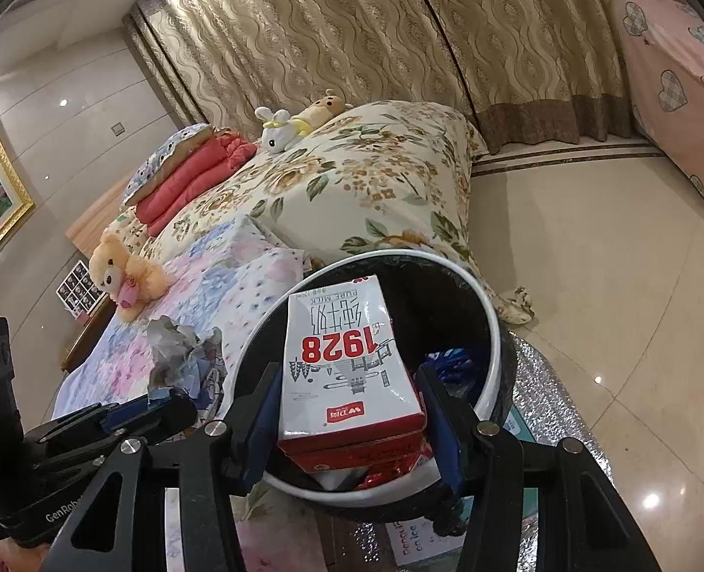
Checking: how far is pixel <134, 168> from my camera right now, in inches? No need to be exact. ~61 in
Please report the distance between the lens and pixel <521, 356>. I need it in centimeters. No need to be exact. ~44 cm
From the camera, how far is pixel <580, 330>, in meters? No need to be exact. ~0.58 m
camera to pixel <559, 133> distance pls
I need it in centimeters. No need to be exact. ~117 cm
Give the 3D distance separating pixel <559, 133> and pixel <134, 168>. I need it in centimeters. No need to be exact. ~258 cm
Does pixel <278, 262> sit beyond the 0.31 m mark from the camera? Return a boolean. true
